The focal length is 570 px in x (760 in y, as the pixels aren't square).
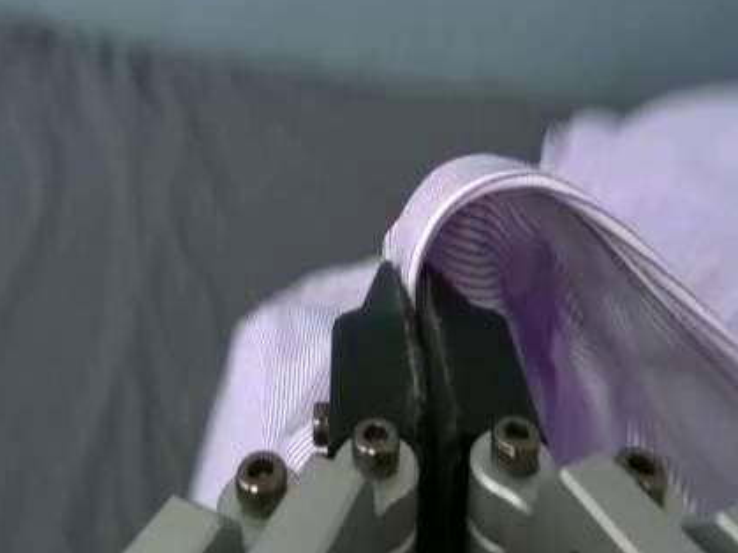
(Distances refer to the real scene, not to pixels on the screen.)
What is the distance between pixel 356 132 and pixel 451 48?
0.109 metres

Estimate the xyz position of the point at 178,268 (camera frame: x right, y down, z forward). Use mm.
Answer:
(-157, -5, 468)

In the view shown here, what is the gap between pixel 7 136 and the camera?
570 mm

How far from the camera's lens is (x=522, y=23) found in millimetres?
524

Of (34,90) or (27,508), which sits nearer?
(27,508)

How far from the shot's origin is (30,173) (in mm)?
541

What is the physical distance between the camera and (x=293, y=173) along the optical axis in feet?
1.729

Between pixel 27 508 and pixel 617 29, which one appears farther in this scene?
pixel 617 29

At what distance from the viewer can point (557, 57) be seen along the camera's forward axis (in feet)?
1.765

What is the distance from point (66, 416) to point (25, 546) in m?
0.076

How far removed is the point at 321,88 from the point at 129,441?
33.4 centimetres

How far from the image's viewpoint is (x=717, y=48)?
50.0 centimetres

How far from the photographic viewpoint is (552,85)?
0.561m

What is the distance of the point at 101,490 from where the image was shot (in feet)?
1.188

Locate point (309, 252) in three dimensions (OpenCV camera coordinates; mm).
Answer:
(-50, -15, 477)

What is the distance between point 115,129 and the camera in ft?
1.846

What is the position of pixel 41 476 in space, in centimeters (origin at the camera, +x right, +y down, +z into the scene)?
(-22.0, 10.0, 37.1)

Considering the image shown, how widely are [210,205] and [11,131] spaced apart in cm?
24.4

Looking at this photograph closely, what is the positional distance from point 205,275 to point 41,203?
18.6 cm

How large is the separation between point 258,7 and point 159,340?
28.6cm
